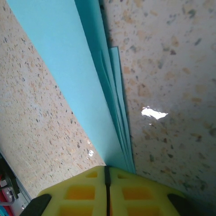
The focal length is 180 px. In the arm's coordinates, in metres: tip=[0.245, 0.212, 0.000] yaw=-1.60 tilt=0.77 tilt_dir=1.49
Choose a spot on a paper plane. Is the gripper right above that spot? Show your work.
Paper plane: pixel (79, 76)
Going straight down, the gripper lands at: (111, 173)
Error right in the picture ≈ -0.015 m
Error up in the picture ≈ 0.052 m
Picture right, in the arm's axes = (cos(yaw), sin(yaw)) = (cos(-1.60), sin(-1.60)) = (-0.029, -1.000)
Picture up, in the arm's axes = (-sin(yaw), cos(yaw)) = (1.000, -0.029)
Move = error right × picture right + error up × picture up = -0.015 × (-0.029, -1.000) + 0.052 × (1.000, -0.029) = (0.052, 0.013) m
Goal = tip + move = (0.245, 0.212) + (0.052, 0.013) = (0.297, 0.225) m
Distance to move = √(0.052² + 0.013²) = 0.054 m
Lined up (within 0.02 m)? 0.054 ≥ 0.02, so no
